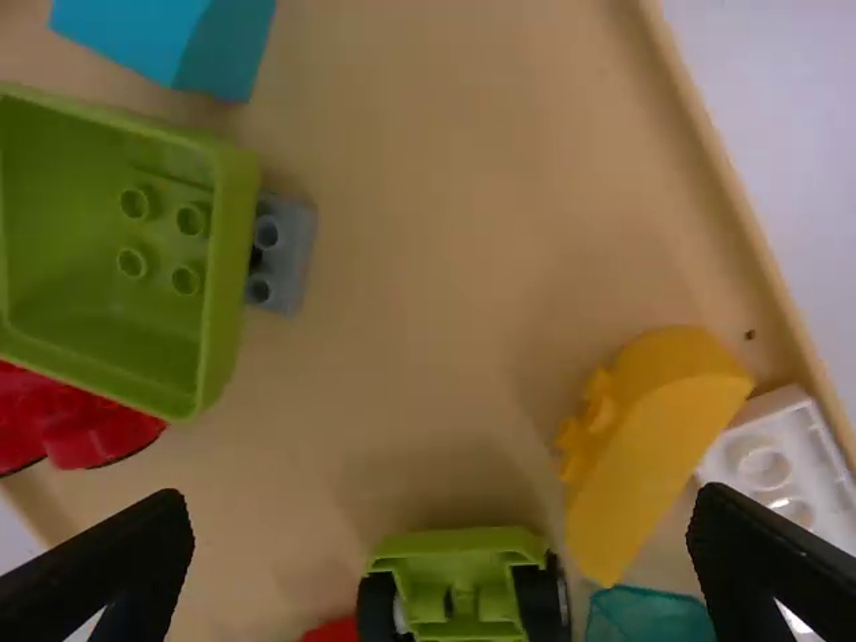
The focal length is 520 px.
### from the fingertips, is the white brick at pixel 783,468 under 200 millimeters away
Return a boolean.
True

